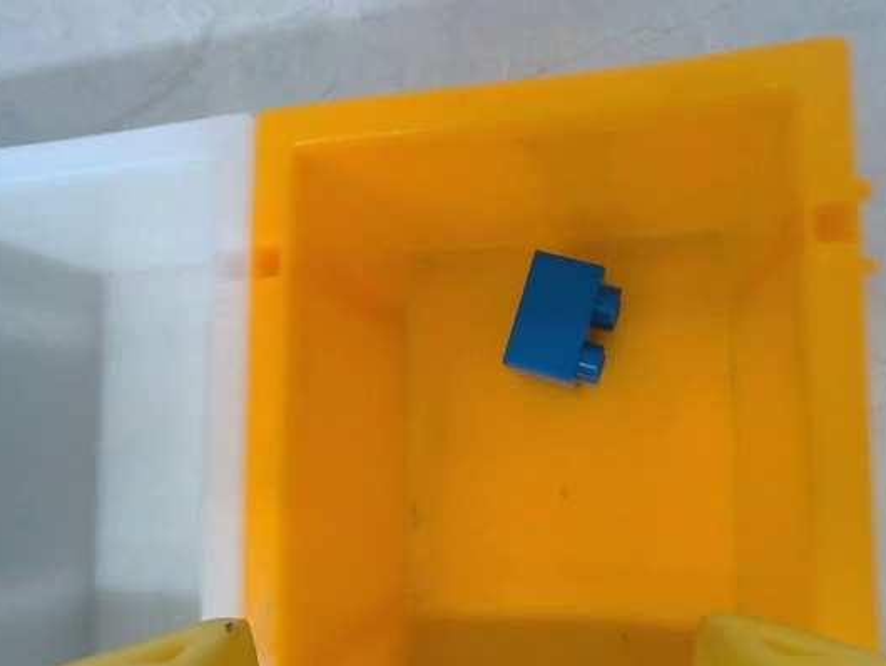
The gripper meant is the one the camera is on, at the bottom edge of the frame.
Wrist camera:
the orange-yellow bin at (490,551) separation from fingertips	0.110 m
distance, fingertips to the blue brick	0.103 m
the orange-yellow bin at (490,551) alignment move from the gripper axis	Right: 0.007 m; down: 0.057 m
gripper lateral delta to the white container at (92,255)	Left: 0.128 m
